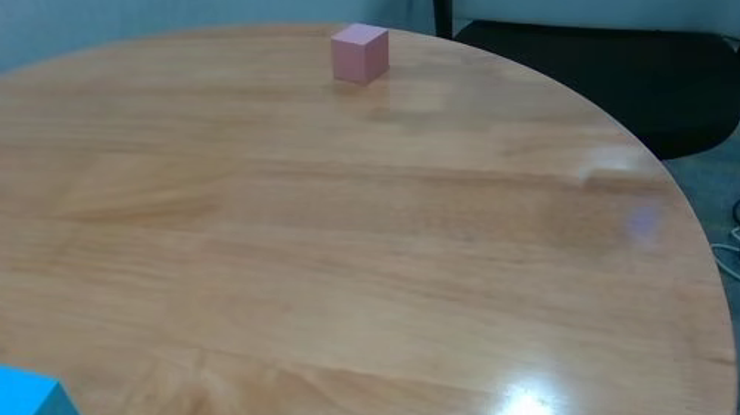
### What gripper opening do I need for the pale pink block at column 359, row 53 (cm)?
approximately 4.2 cm

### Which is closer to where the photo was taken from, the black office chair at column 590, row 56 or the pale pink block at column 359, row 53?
the pale pink block

